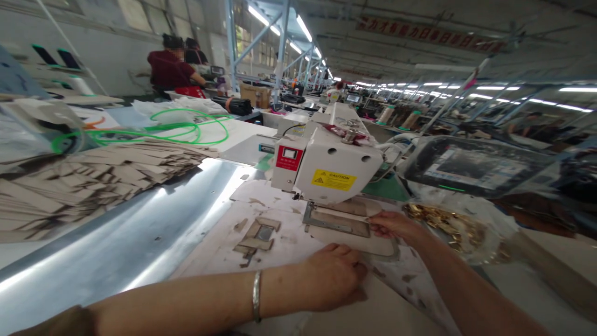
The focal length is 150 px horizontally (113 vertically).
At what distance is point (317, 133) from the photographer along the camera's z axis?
9.98 inches

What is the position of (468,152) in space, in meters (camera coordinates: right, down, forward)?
(0.329, -0.044, 0.293)

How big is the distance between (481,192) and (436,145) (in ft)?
0.651

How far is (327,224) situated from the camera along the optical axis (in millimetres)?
346

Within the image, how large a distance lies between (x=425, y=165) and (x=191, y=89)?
8.654 ft

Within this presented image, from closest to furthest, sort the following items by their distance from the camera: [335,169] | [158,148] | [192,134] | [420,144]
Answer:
1. [335,169]
2. [420,144]
3. [158,148]
4. [192,134]

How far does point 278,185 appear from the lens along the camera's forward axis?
0.920ft

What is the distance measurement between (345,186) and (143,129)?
0.853 meters

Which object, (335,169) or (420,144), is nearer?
(335,169)

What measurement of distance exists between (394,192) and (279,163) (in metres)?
0.487

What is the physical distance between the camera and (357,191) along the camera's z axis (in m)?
0.241

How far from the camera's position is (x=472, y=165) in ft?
1.011

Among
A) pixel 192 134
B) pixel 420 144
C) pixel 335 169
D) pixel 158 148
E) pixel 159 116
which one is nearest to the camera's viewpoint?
pixel 335 169

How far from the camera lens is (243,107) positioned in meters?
1.287

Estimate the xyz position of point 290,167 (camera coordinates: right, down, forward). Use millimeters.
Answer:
(-19, -5, 240)

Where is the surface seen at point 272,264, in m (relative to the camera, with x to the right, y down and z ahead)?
(-0.052, 0.222, 0.262)

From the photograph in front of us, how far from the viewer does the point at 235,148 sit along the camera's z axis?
0.641 metres

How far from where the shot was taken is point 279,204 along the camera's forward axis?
0.384m

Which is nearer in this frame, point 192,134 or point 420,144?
point 420,144

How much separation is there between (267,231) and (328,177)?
0.212 m

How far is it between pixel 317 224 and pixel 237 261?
177 millimetres

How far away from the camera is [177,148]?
49.7 cm

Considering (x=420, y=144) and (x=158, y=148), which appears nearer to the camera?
(x=420, y=144)
